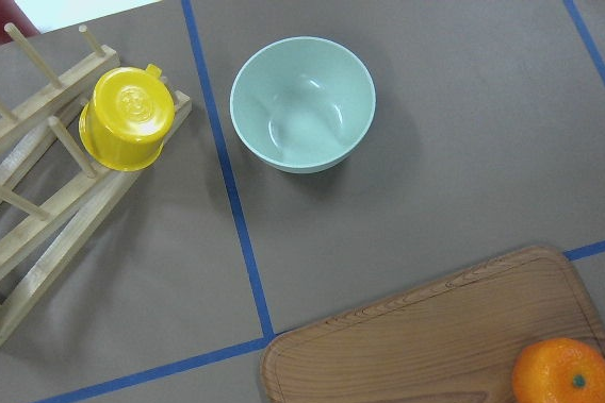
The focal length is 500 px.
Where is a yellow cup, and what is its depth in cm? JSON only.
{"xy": [126, 119], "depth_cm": 40.7}
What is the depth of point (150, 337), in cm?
47.0
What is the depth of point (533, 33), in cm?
52.5
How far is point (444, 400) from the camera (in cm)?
43.0
